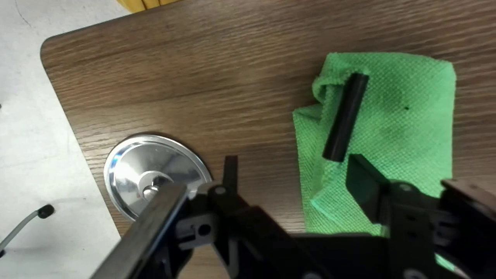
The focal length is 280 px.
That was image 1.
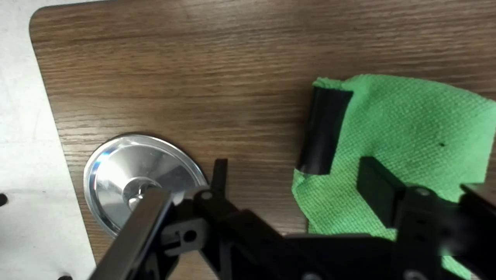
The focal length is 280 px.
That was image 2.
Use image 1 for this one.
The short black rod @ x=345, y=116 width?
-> 0.5 inches
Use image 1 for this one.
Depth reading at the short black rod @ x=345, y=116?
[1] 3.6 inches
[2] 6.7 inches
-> [2]
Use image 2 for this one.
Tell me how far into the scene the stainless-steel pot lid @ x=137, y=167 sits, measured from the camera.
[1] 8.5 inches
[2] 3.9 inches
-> [1]
